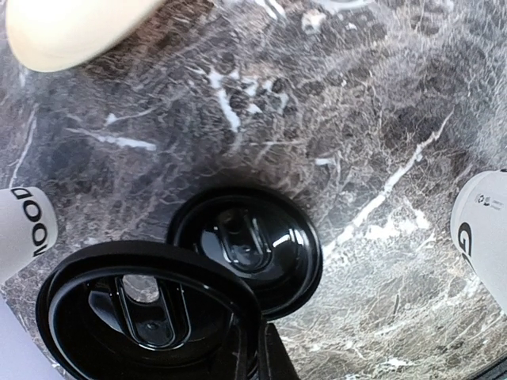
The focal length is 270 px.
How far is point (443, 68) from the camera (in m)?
0.121
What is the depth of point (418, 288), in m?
0.151
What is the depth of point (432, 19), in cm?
11.5
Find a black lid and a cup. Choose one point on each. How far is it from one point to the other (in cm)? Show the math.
Black lid: at (250, 229), depth ≈ 15.1 cm
Cup: at (28, 227), depth ≈ 16.5 cm
Offset in the image plane ≈ 17.4 cm
Depth offset = 16.5 - 15.1 = 1.4 cm
Distance = √(offset in the image plane² + depth offset²) = √(17.4² + 1.4²) = 17.5 cm
